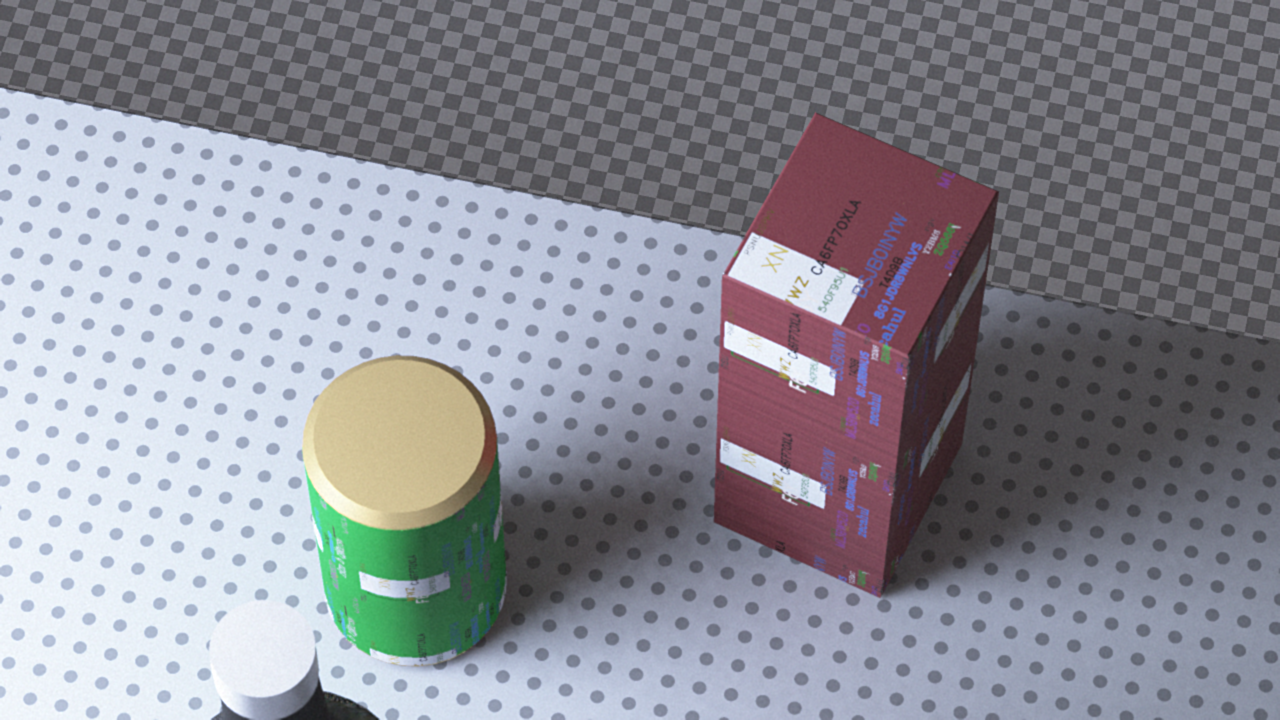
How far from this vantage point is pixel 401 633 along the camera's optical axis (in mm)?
1501

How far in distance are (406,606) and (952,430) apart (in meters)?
0.210

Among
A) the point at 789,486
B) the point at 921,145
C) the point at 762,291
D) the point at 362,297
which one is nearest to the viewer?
the point at 762,291

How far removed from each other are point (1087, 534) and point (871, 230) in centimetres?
20.8

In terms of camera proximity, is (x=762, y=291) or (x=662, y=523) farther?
(x=662, y=523)

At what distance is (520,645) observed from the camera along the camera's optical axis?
60.41 inches

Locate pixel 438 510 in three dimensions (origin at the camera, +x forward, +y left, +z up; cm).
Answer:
(142.6, 6.8, -5.0)

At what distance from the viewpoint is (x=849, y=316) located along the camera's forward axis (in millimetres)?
1385

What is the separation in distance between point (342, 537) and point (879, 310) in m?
0.204

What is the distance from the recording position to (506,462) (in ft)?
5.148

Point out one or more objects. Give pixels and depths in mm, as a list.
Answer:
- can (407,509): 1424 mm

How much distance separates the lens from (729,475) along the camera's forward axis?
4.976 feet

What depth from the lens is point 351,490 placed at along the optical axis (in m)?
1.428

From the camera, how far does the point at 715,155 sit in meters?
2.484

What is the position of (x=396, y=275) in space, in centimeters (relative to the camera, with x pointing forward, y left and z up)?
(160.6, 9.2, 3.2)

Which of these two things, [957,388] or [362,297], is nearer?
[957,388]

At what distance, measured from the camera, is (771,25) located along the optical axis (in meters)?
2.526
